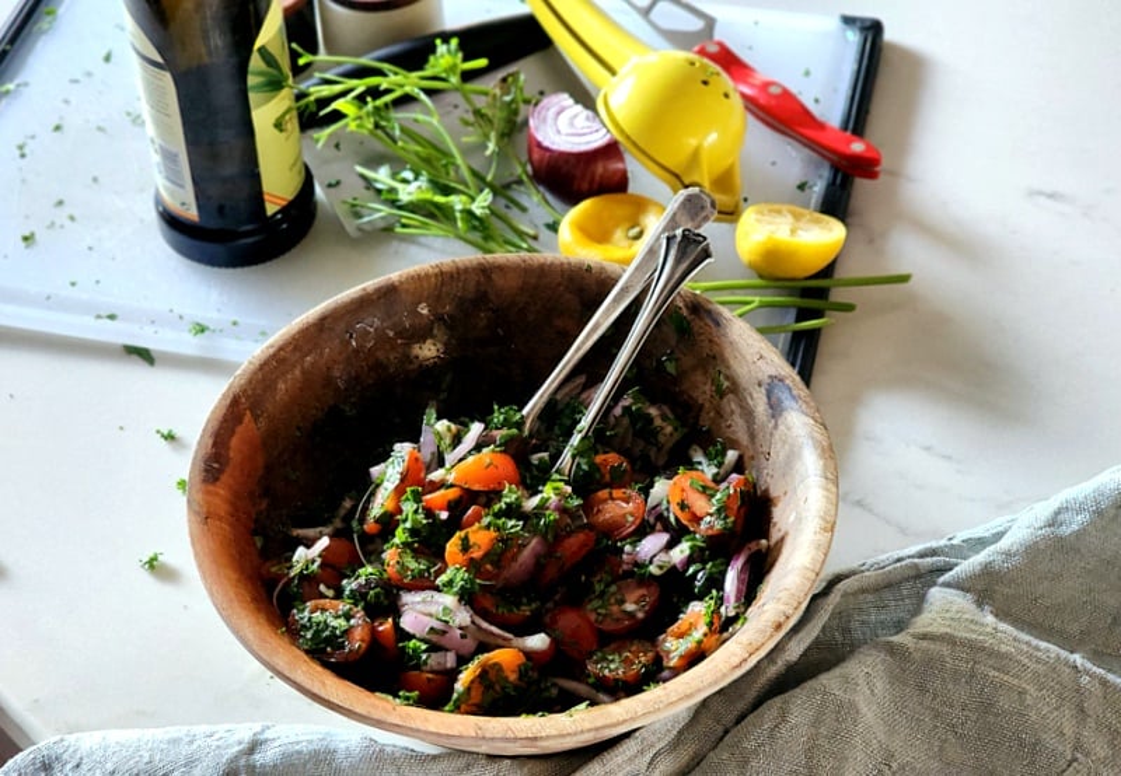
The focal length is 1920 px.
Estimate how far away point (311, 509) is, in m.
0.868
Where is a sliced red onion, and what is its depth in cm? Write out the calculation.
Pixel: (573, 150)
Edges: (537, 104), (607, 192)
Apparent size = √((607 - 537)² + (192 - 104)²) = 112 px
True size ≈ 6.3 cm
Distance from the camera = focal length × true size / apparent size = 1920 × 6.3 / 112 = 108.0 cm
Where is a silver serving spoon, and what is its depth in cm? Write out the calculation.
Pixel: (625, 289)
Edges: (524, 429), (704, 191)
Apparent size = √((704 - 524)² + (429 - 191)²) = 298 px
True size ≈ 13.4 cm
Distance from the camera = focal length × true size / apparent size = 1920 × 13.4 / 298 = 86.3 cm
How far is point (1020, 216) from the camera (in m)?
1.102
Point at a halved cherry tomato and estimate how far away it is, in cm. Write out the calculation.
Pixel: (348, 639)
Edges: (292, 611), (369, 643)
Apparent size = √((369 - 292)² + (643 - 611)²) = 83 px
True size ≈ 3.4 cm
Distance from the camera = focal length × true size / apparent size = 1920 × 3.4 / 83 = 78.7 cm
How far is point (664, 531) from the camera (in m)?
0.835
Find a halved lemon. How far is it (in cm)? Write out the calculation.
Pixel: (788, 240)
Edges: (736, 238), (844, 243)
Apparent size = √((844 - 736)² + (243 - 238)²) = 108 px
True size ≈ 5.8 cm
Distance from the camera = focal length × true size / apparent size = 1920 × 5.8 / 108 = 103.1 cm
